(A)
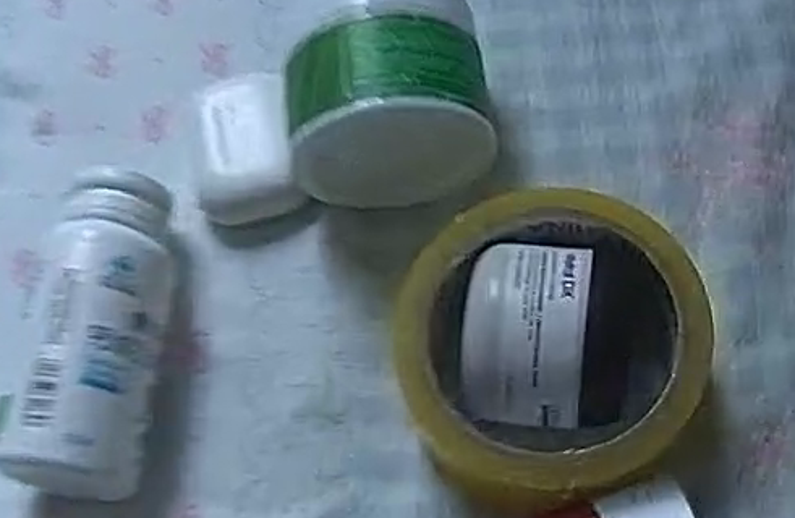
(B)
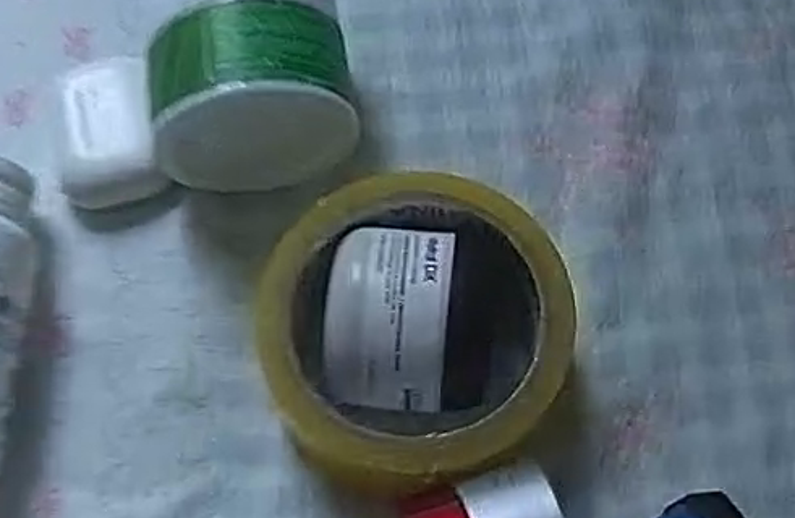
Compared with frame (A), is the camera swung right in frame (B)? yes
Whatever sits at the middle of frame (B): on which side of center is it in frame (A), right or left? right
